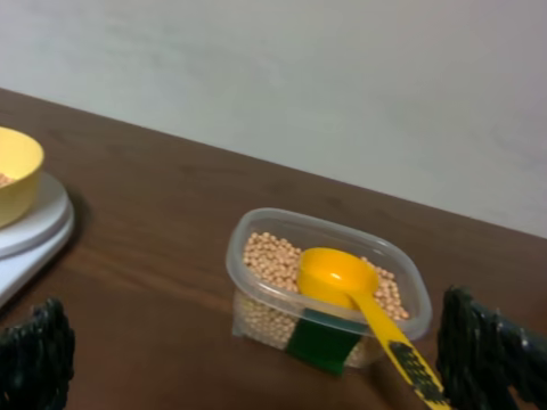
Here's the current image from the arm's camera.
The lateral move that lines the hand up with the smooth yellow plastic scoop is 7 cm to the right.
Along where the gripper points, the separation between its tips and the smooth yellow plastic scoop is 17 cm.
